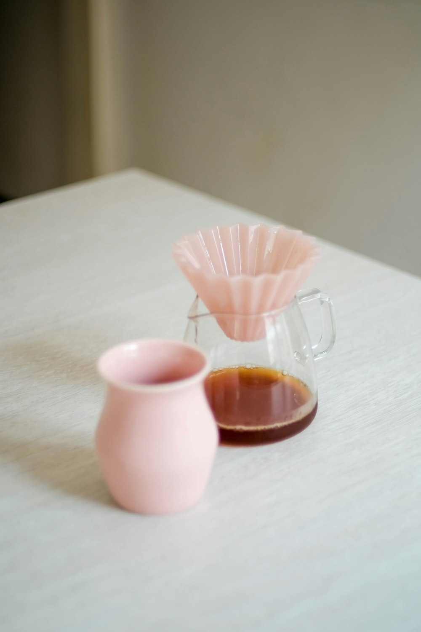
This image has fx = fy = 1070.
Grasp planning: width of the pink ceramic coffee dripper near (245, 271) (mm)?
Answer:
Side to side, the width of the pink ceramic coffee dripper near (245, 271) is about 97 mm.
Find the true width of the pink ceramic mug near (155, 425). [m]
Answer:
The real-world width of the pink ceramic mug near (155, 425) is close to 0.079 m.
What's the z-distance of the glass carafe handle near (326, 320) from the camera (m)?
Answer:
Relative to the camera, the glass carafe handle near (326, 320) sits at a depth of 0.872 m.
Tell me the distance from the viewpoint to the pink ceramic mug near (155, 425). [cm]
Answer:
From the viewpoint of this photo, the pink ceramic mug near (155, 425) is 70.6 cm away.
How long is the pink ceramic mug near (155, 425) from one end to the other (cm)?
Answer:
In real life, the pink ceramic mug near (155, 425) is about 11.6 cm long.
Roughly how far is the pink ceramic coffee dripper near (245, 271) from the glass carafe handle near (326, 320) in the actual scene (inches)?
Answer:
Going straight from the pink ceramic coffee dripper near (245, 271) to the glass carafe handle near (326, 320) covers 3.2 in.
